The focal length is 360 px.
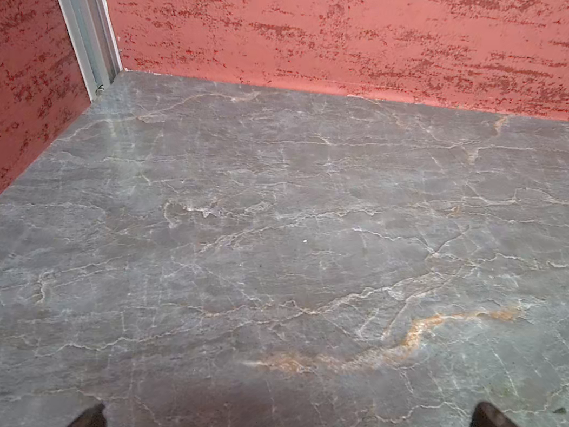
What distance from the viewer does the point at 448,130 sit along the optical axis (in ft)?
1.226

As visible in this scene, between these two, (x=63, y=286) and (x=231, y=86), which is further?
(x=231, y=86)

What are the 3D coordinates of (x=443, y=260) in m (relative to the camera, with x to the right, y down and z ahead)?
(0.112, 0.031, 0.255)

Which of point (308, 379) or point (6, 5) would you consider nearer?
point (308, 379)

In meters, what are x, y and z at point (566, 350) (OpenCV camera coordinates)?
(0.165, 0.075, 0.211)

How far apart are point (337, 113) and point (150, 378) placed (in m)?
0.296

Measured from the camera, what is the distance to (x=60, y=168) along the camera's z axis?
1.004 feet

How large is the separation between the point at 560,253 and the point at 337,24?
29.3 centimetres

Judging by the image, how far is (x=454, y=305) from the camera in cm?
22.9

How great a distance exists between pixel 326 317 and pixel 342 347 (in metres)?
0.019

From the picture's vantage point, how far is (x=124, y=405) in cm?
18.1

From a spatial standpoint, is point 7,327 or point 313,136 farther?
point 313,136

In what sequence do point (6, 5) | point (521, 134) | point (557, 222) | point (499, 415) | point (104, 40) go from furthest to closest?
point (104, 40) → point (521, 134) → point (6, 5) → point (557, 222) → point (499, 415)

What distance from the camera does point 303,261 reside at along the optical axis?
9.79 inches

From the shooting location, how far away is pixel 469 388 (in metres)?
0.193

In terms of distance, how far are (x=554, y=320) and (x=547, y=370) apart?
0.036 metres

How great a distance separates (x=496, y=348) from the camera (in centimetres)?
21.0

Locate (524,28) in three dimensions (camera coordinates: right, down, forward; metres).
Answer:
(0.244, -0.175, 0.370)

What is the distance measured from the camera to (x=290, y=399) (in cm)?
18.6

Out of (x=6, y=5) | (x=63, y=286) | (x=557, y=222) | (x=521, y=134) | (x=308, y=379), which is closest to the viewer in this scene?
(x=308, y=379)

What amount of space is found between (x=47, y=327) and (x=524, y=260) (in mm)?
311

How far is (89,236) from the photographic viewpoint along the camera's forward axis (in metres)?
0.256
